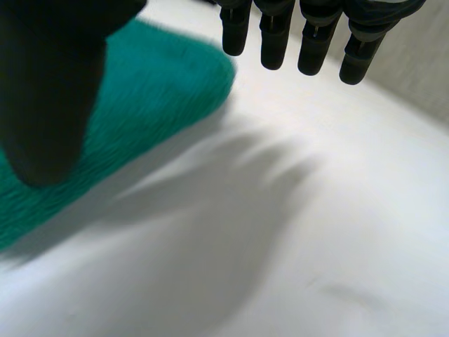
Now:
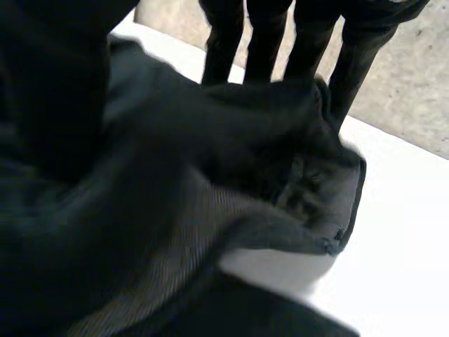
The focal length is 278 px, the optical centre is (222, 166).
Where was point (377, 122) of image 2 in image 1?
[388, 87]
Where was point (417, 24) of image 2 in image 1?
[440, 0]
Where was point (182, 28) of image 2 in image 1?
out of view
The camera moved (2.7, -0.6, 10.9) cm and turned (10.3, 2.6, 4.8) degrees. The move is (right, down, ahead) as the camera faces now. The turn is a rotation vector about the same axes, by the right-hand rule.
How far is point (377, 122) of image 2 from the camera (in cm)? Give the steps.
Same point in image 1: (388, 87)
Lens distortion: small
Without the rotation = (388, 87) rotated by (-10.3, -2.6, -4.8) degrees = (361, 128)
Parallax in x = 361 - 377 = -16 px
Pixels from centre = 361 - 222 = 139 px
Depth = (focal length * move right - pixels from centre * move ahead) / parallax = (278 * 2.7 - 139 * 10.9) / (-16) = (750.6 - 1515.1) / (-16) = -764.5 / (-16) = 47.8 cm
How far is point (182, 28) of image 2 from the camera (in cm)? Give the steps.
Same point in image 1: out of view, so can't triangulate
Depth by eye: about 68.9 cm
